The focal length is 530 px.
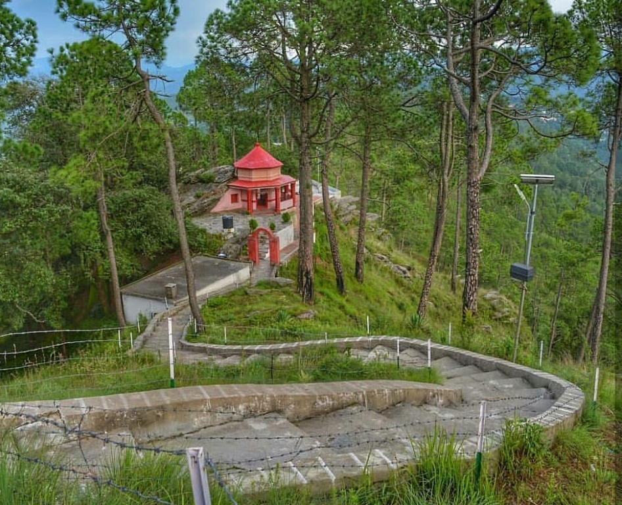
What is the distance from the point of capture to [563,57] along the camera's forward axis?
10.3 m

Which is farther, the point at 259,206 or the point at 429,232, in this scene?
the point at 429,232

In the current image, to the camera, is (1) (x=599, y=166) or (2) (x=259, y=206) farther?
(2) (x=259, y=206)

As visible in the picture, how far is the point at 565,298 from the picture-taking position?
3206 centimetres

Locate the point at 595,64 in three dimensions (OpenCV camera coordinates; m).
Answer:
(5.73, -3.78, 10.59)

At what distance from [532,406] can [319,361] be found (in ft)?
12.1

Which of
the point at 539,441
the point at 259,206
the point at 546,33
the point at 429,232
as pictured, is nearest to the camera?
the point at 539,441

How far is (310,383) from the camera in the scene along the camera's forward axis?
7.84m

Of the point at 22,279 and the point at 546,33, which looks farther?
the point at 22,279

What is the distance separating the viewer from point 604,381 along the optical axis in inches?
376

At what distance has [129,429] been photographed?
576 centimetres

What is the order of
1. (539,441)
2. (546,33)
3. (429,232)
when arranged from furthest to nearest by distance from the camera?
(429,232), (546,33), (539,441)

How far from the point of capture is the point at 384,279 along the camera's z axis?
26.4m

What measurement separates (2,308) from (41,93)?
24.5 ft

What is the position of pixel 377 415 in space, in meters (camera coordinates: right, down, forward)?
(0.86, 2.12, 6.83)

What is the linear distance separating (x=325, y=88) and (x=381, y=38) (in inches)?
82.6

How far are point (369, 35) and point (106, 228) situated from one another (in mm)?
10085

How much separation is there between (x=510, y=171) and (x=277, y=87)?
9519 mm

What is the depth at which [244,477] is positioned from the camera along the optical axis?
14.3ft

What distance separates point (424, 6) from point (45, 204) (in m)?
13.6

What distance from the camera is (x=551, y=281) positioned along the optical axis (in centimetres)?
3297

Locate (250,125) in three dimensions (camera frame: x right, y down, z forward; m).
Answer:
(-1.85, -3.89, 16.14)

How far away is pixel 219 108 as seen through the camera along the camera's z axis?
15.9m
